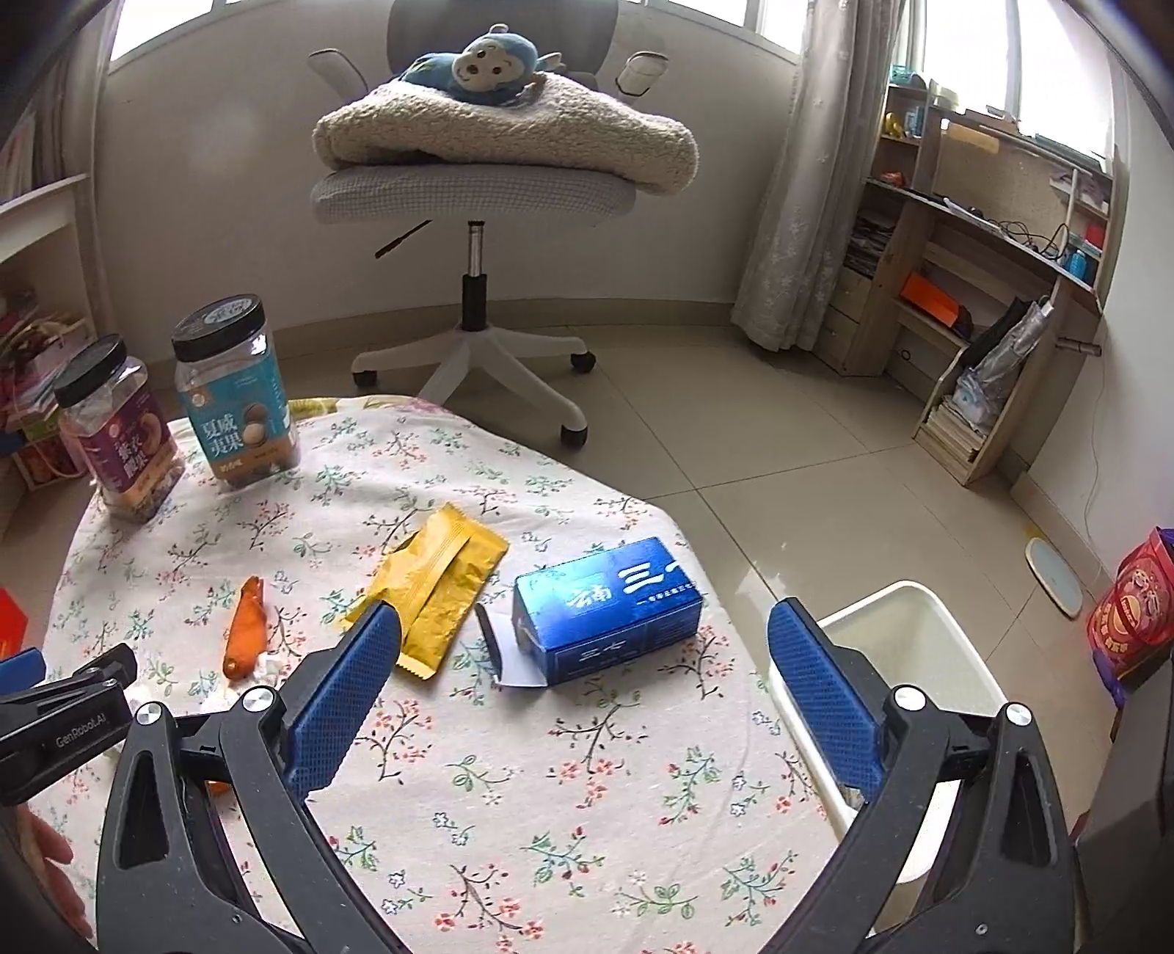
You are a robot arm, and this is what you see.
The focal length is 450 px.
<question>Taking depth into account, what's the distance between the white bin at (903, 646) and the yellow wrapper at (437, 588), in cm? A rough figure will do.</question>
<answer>43 cm</answer>
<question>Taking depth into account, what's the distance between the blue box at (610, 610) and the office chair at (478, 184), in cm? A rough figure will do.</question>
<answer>53 cm</answer>
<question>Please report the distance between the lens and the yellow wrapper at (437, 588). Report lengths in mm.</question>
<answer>282 mm</answer>
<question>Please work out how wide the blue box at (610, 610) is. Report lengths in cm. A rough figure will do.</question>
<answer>7 cm</answer>
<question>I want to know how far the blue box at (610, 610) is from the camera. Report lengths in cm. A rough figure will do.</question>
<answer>26 cm</answer>
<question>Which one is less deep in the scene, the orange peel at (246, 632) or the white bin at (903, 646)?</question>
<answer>the orange peel</answer>
